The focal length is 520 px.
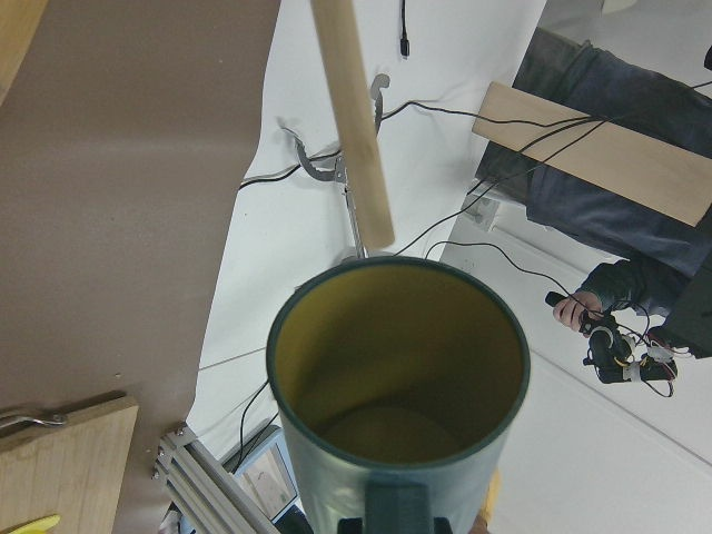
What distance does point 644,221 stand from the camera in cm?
109.9

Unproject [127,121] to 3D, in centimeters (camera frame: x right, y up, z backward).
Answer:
(-15.5, 10.0, -35.0)

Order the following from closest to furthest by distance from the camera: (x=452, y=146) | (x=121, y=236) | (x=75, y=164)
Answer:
1. (x=75, y=164)
2. (x=121, y=236)
3. (x=452, y=146)

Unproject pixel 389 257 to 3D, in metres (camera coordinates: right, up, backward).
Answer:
(0.011, 0.004, -0.166)

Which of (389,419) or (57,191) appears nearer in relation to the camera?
(389,419)

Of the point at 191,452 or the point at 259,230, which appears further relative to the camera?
the point at 259,230

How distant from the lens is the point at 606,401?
2.175 metres

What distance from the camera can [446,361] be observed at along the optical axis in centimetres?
18.4

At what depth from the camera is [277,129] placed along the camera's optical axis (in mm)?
596

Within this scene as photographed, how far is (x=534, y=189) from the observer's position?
4.103 feet

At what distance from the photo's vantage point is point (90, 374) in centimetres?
43.3

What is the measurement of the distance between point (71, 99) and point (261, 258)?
15.11 inches

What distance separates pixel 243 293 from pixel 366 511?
59.5 centimetres

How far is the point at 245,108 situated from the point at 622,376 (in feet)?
2.601

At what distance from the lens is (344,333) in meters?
0.183

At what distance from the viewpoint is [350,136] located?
0.129 m

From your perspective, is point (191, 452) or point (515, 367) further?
point (191, 452)

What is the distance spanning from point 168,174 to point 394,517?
1.120ft

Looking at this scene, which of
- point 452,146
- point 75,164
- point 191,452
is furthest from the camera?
point 452,146

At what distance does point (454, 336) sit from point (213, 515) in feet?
1.379

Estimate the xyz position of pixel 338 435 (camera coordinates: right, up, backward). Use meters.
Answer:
(-0.007, -0.066, -0.208)

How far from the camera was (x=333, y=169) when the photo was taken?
0.694m

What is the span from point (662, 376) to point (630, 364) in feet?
0.171
